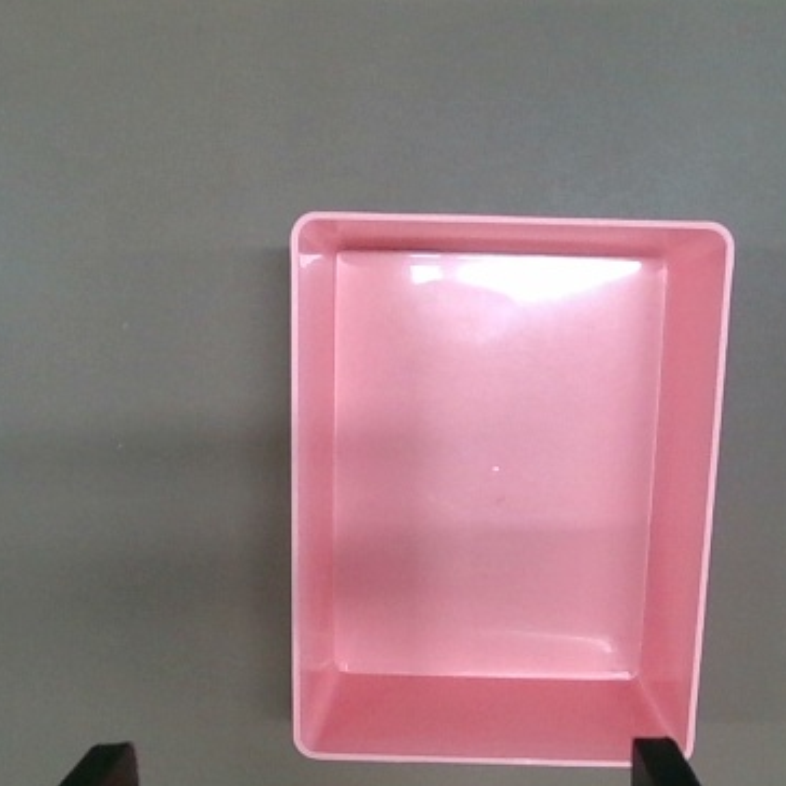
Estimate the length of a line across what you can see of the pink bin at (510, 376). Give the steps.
Actual span ≈ 24.3 cm
Edges: (295, 484), (711, 495)
Apparent span = √((711 - 295)² + (495 - 484)²) = 416 px
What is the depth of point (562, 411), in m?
0.564
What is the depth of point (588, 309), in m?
0.552
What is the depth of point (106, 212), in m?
0.547
